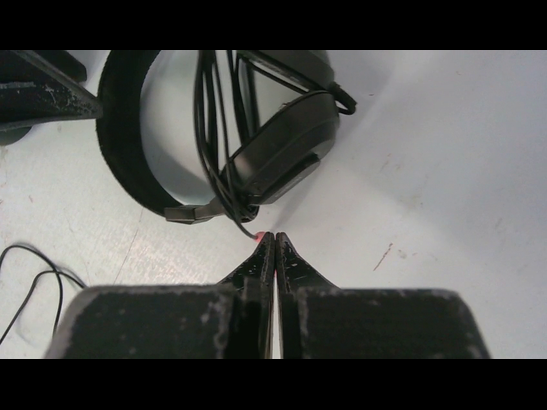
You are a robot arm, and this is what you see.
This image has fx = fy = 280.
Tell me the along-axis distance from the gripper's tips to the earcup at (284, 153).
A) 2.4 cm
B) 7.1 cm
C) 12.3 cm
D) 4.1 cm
D
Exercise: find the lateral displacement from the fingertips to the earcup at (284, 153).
0.5 cm right.
